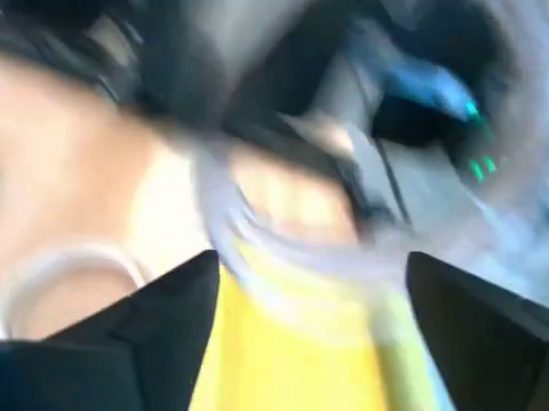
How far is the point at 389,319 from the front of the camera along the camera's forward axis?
1.626 feet

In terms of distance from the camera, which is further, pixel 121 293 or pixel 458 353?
pixel 121 293

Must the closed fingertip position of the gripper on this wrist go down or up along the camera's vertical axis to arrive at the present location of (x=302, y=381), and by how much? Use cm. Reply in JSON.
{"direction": "down", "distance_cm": 17.4}

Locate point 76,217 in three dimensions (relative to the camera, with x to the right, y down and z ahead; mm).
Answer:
(-212, 13, 400)

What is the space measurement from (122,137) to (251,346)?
32.0cm

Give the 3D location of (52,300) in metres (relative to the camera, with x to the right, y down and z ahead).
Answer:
(-0.202, 0.087, 0.339)

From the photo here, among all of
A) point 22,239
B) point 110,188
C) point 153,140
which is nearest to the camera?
point 22,239

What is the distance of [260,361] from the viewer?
0.39 m

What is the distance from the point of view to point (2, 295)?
0.32 metres

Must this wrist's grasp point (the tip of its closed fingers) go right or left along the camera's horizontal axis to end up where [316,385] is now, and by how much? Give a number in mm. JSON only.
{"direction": "right", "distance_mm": 33}

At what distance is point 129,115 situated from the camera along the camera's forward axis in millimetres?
534

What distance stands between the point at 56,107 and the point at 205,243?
263mm

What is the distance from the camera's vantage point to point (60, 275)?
1.168 feet

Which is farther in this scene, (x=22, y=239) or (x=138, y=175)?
(x=138, y=175)

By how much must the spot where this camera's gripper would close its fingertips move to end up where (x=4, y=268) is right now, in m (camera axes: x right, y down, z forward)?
(-0.256, 0.039, 0.228)

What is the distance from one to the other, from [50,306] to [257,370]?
207 millimetres

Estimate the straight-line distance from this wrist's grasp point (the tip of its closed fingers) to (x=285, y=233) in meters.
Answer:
0.42

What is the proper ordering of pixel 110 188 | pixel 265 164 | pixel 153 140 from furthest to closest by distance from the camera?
pixel 265 164 → pixel 153 140 → pixel 110 188

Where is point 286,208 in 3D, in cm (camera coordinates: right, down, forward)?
(1.9, 0.4, 56.9)

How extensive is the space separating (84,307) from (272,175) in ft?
1.12

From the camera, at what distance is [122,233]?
0.41 metres

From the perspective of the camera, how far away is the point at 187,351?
8.0cm

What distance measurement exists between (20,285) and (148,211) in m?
0.15

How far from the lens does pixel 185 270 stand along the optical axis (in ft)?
0.29

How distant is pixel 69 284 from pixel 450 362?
0.36 meters

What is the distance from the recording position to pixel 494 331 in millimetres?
69

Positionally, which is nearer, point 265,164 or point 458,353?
point 458,353
